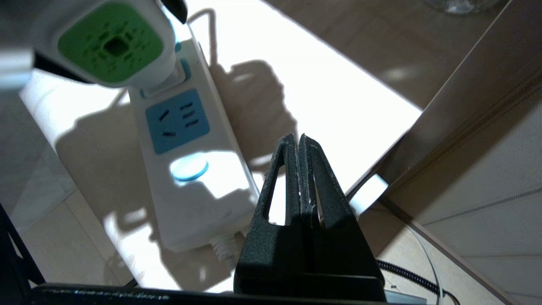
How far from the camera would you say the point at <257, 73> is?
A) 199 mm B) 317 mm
A
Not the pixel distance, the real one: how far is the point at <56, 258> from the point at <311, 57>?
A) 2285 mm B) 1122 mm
B
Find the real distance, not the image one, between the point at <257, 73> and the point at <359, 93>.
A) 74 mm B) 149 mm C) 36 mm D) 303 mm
A
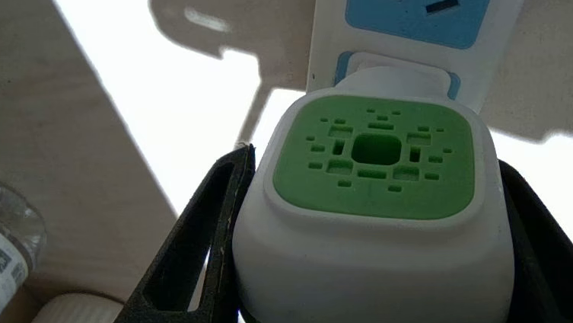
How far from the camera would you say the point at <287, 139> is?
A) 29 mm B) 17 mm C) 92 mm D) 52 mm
C
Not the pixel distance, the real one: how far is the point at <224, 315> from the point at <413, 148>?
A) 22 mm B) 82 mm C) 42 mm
C
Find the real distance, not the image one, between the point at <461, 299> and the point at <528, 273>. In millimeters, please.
14 mm
